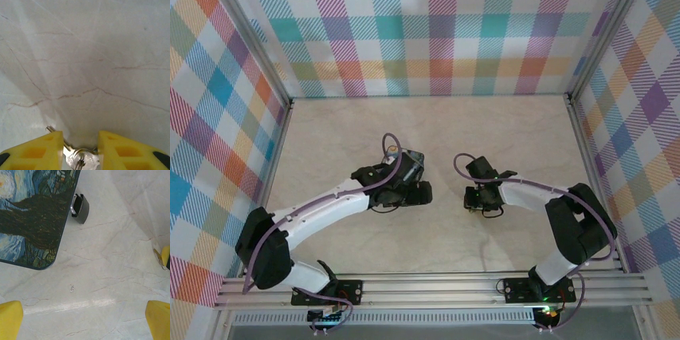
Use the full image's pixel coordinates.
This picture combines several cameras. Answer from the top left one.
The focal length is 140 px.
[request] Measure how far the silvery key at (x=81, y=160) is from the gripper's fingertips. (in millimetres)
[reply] It measures 20 millimetres.
